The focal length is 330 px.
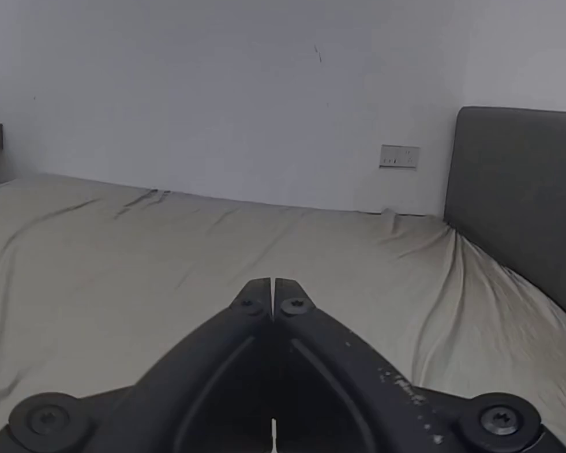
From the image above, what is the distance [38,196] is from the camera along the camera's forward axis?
108.4cm

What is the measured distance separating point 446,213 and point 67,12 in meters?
1.984

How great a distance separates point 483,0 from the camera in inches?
37.94

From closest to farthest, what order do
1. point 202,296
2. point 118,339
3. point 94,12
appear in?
point 118,339 → point 202,296 → point 94,12

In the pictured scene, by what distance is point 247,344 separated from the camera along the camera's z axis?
83mm

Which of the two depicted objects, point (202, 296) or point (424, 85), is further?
point (424, 85)

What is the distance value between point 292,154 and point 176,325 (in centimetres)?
88.4

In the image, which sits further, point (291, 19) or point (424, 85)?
point (424, 85)

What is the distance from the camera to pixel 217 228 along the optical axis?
110.2 cm

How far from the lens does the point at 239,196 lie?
1389mm

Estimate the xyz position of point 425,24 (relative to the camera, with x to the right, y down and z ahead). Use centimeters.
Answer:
(61.9, -81.5, 110.6)

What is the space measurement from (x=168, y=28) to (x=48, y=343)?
1.214 metres

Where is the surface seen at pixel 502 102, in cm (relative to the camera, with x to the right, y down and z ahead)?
(83.4, -41.2, 98.6)

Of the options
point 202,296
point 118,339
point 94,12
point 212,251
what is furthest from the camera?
point 94,12

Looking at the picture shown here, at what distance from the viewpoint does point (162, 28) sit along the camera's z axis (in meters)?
1.118

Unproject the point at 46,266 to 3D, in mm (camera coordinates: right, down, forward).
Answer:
(-599, 140, 710)

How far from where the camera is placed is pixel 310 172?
1.351 metres

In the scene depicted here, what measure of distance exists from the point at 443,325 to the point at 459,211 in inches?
28.05

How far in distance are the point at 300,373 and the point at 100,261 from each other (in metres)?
0.866

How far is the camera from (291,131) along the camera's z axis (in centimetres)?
128.5

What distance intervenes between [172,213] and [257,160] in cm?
41.0

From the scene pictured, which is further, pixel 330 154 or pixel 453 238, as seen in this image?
pixel 330 154

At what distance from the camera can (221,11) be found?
109.6cm
